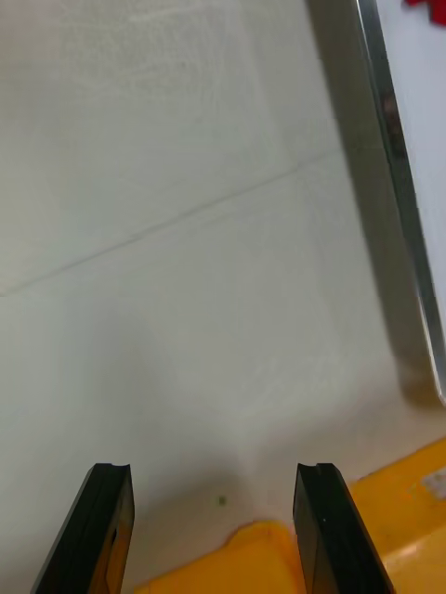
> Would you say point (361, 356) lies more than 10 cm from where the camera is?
Yes.
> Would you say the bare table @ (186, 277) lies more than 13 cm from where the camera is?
Yes.
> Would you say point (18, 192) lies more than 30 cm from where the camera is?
No.
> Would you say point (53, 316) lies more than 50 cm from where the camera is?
No.
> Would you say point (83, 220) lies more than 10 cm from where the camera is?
Yes.
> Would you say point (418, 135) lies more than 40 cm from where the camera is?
No.
